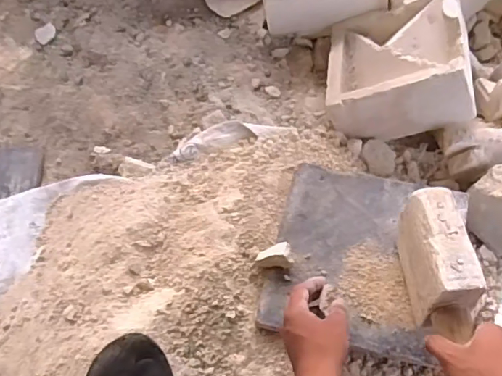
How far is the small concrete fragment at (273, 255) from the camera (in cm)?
66.9
